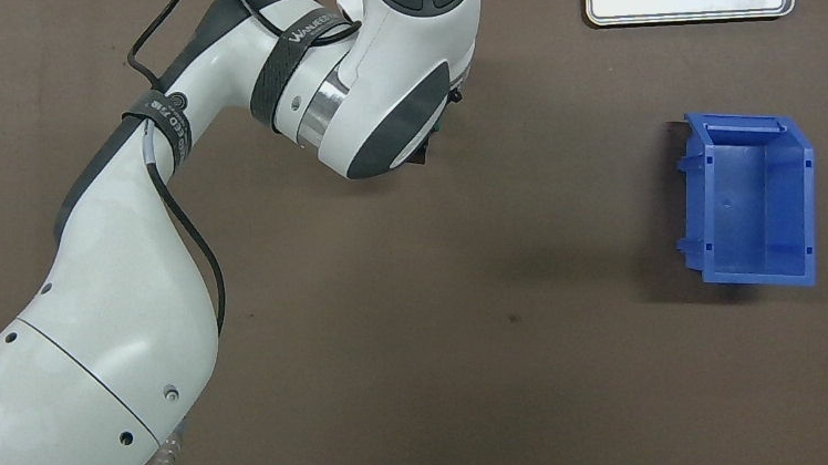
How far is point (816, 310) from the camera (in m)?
0.842
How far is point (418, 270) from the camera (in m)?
0.842
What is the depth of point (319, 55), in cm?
52.4
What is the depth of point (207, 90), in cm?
52.4
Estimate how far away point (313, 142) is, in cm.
54.1
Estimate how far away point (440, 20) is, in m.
0.500
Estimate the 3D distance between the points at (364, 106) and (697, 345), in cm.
54.2
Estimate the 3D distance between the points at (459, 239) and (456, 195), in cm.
4.9
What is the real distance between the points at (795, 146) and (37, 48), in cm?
83.1
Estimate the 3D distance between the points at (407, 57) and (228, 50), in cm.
12.6
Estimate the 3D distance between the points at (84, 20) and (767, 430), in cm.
88.2
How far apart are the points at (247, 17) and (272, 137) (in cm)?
32.9
